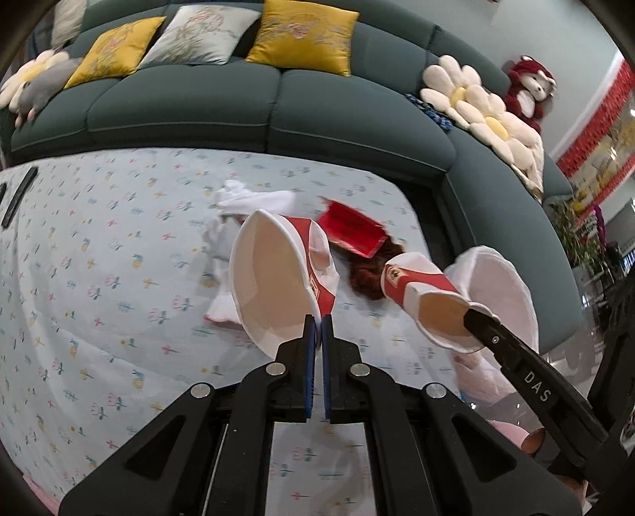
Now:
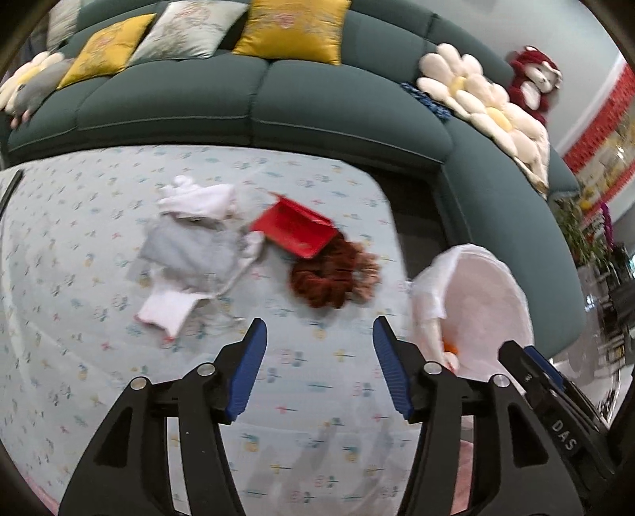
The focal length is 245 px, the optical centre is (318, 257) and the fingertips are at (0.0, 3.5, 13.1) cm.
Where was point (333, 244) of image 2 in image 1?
[385, 245]
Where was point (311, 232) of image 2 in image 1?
[366, 235]
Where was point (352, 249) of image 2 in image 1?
[400, 250]
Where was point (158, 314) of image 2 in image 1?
[231, 313]
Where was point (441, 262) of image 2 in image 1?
[463, 261]
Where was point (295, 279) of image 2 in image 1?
[356, 276]
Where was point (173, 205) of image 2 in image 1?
[238, 207]
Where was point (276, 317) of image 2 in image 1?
[341, 310]
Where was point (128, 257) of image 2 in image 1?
[185, 258]
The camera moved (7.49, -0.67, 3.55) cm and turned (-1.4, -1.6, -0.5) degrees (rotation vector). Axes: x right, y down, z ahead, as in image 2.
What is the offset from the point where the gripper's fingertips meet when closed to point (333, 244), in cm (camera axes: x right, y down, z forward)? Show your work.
Match in image 1: (385, 245)
Lens distortion: small
Without the rotation = (385, 245) rotated by (1.4, 1.6, 0.5) degrees = (393, 239)
Disparity in x = 393 − 333 = 60 px
Pixels from centre = 393 − 318 = 75 px
Depth = (focal length × move right − pixels from centre × move ahead) ÷ disparity = (245 × 7.49 − 75 × 3.55) ÷ 60 = (1835.05 − 266.25) ÷ 60 = 1568.8 ÷ 60 = 26.1 cm
Right of the camera = (x − centre x) × depth ÷ focal length = (333 − 318) × 26.1 ÷ 245 = 1.6 cm
Down from the camera = (y − centre y) × depth ÷ focal length = (244 − 257) × 26.1 ÷ 245 = -1.4 cm
Offset = (right, down, depth) − fingertips = (1.6, -1.4, 26.1) − (0.0, 3.5, 13.1) = (1.6, -4.9, 13.0) cm
Would the fingertips close on that exact spot? no
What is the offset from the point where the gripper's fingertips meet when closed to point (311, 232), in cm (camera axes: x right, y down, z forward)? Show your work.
Match in image 1: (366, 235)
Lens distortion: small
Without the rotation = (366, 235) rotated by (1.4, 1.6, 0.5) degrees = (373, 229)
Disparity in x = 373 − 311 = 62 px
Pixels from centre = 373 − 318 = 55 px
Depth = (focal length × move right − pixels from centre × move ahead) ÷ disparity = (245 × 7.49 − 55 × 3.55) ÷ 62 = (1835.05 − 195.25) ÷ 62 = 1639.8 ÷ 62 = 26.4 cm
Right of the camera = (x − centre x) × depth ÷ focal length = (311 − 318) × 26.4 ÷ 245 = -0.8 cm
Down from the camera = (y − centre y) × depth ÷ focal length = (232 − 257) × 26.4 ÷ 245 = -2.7 cm
Offset = (right, down, depth) − fingertips = (-0.8, -2.7, 26.4) − (0.0, 3.5, 13.1) = (-0.8, -6.2, 13.3) cm
Would the fingertips close on that exact spot? no
